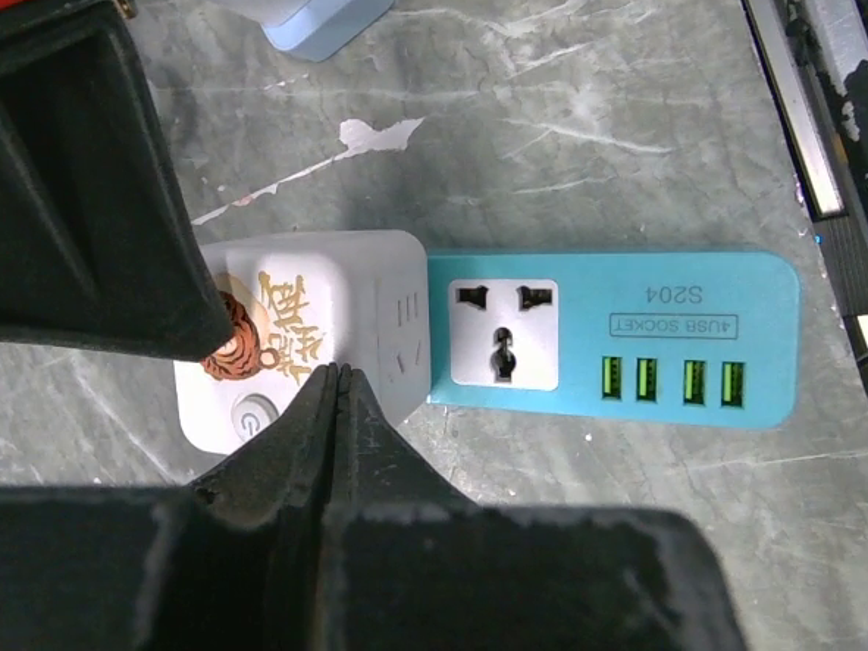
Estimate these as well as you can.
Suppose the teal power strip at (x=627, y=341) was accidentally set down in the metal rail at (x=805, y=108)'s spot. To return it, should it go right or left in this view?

Left.

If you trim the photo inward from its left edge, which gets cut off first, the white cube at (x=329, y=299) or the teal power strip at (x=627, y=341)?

The white cube.

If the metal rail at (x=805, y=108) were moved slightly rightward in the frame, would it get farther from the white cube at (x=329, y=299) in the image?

Yes.

